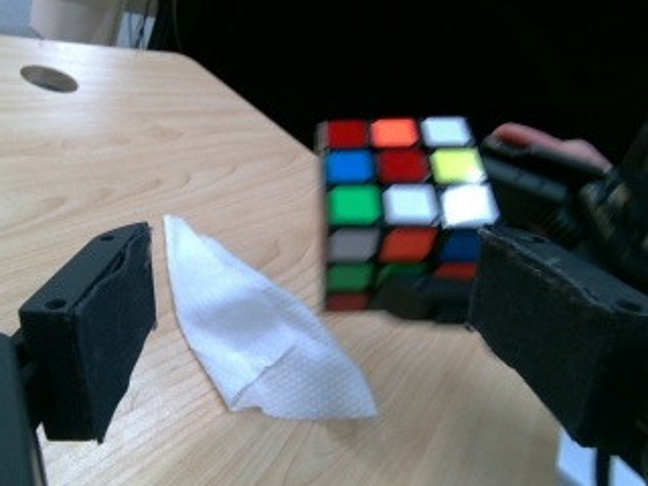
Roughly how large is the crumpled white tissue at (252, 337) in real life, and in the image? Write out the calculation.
Physical size: about 16.4 cm
Edge pixels: (164, 228), (318, 418)
Size in pixels = sqrt((318 - 164)^2 + (418 - 228)^2) = 245 px
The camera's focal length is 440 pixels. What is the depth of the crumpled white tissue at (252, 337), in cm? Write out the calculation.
Distance = focal length * physical size / size in pixels = 440 * 16.4 / 245 = 29.5 cm
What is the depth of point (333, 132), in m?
0.177
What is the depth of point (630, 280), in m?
0.167
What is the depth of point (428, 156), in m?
0.166
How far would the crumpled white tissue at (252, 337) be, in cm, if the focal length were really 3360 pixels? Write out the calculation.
Distance = focal length * physical size / size in pixels = 3360 * 16.4 / 245 = 224.9 cm
